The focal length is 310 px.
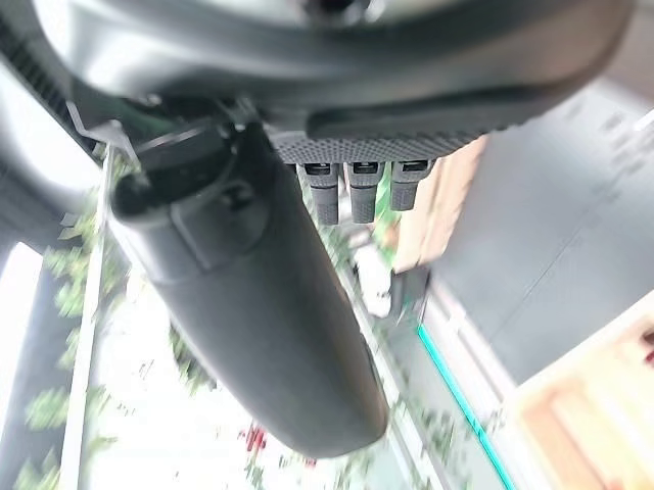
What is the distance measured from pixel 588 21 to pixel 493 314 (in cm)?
86.4

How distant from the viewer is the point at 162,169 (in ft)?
0.185

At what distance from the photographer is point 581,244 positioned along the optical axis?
453 mm

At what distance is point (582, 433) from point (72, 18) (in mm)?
718

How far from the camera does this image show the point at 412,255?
0.806 metres

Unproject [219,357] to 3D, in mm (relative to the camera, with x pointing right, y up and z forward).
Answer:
(-25, -25, 73)

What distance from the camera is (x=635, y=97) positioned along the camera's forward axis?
0.314 m

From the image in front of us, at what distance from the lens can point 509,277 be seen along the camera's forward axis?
0.665 meters

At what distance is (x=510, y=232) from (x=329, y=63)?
0.661 meters

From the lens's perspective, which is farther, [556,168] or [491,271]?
[491,271]

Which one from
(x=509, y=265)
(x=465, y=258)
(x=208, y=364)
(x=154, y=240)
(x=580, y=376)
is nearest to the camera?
(x=154, y=240)

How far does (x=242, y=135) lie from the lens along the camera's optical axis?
0.061 metres

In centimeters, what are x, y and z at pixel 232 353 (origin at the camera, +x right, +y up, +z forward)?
(-2.2, -2.3, 7.2)

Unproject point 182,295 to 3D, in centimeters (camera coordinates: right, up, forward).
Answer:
(-2.9, -0.9, 6.3)

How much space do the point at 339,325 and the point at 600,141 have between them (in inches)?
18.06

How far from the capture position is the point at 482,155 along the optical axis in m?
0.584

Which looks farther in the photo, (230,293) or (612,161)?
(612,161)

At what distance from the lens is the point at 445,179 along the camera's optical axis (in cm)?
59.2

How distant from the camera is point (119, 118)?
0.051 meters

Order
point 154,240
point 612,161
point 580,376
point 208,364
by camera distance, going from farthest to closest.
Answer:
point 580,376 > point 612,161 > point 208,364 > point 154,240

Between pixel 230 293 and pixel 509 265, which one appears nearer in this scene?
pixel 230 293

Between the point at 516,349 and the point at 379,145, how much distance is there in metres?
0.844

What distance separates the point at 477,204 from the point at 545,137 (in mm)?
235
